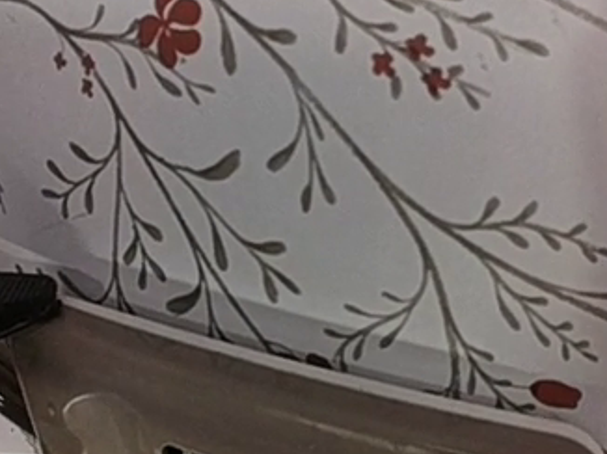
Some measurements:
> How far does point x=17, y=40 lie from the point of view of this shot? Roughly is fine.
about 14 centimeters
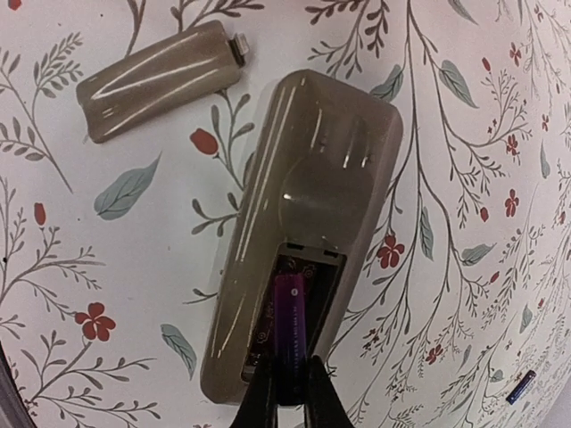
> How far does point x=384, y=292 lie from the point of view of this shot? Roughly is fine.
about 14 centimeters
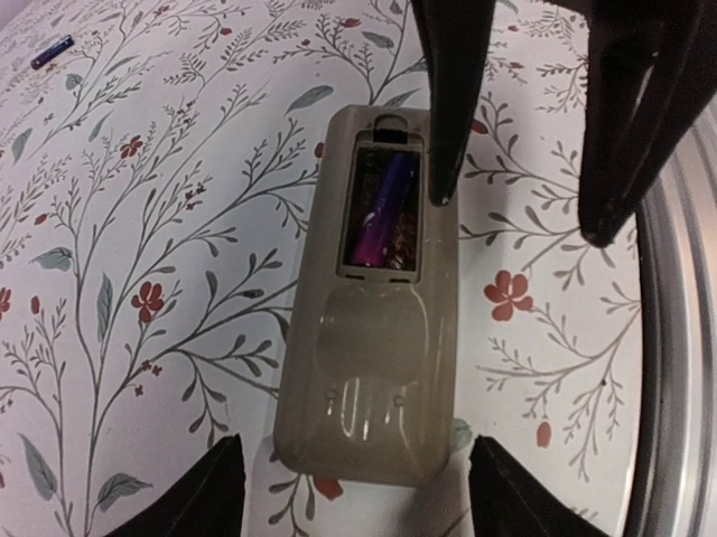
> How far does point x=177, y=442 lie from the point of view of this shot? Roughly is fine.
about 11 centimeters
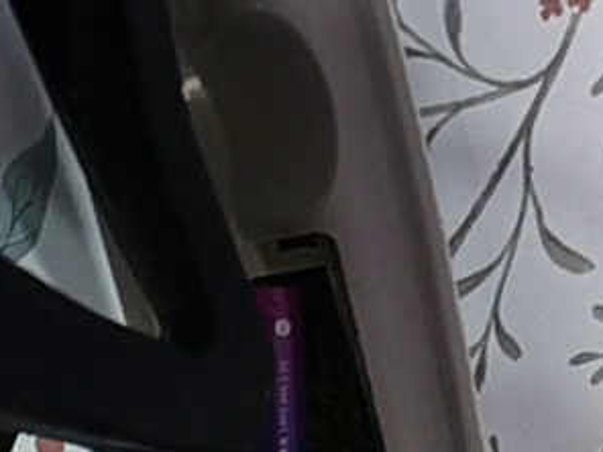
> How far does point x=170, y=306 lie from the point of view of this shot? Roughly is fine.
about 8 centimeters
